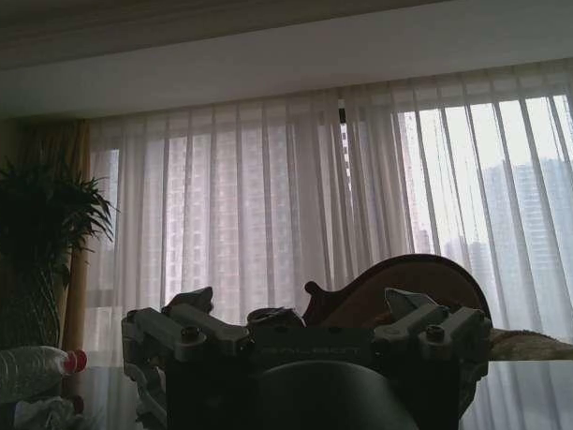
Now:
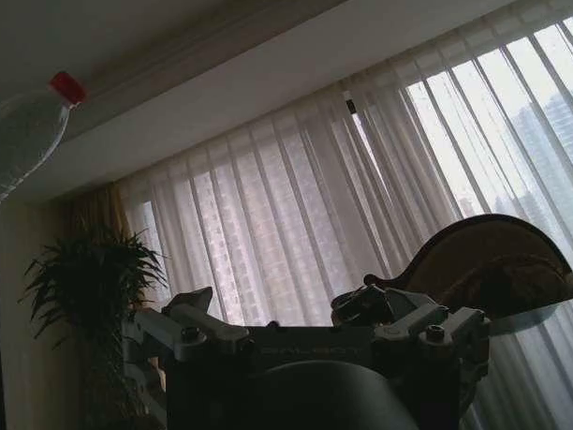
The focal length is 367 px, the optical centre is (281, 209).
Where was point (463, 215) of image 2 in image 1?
[415, 250]
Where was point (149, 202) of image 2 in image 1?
[117, 151]
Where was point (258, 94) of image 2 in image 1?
[256, 76]
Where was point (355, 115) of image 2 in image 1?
[343, 125]
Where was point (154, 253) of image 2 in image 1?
[107, 203]
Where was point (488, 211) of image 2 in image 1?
[438, 252]
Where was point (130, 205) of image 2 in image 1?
[97, 148]
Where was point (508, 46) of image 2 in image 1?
[500, 104]
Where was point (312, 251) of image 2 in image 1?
[265, 243]
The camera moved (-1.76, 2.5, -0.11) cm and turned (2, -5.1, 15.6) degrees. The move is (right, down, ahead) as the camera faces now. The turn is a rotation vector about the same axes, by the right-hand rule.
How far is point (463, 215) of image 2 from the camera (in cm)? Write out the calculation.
Match in image 1: (415, 250)
Lens distortion: small
Without the rotation = (415, 250) rotated by (-2, 5.1, -15.6) degrees = (462, 221)
Parallax in y = 221 - 215 = 6 px, too small to triangulate
Depth by eye ≈ 226.6 cm
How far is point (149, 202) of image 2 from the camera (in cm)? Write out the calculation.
Match in image 1: (117, 151)
Lens distortion: small
Without the rotation = (117, 151) rotated by (-2, 5.1, -15.6) degrees = (147, 206)
Parallax in y = 206 - 202 = 4 px, too small to triangulate
Depth by eye ≈ 299.9 cm
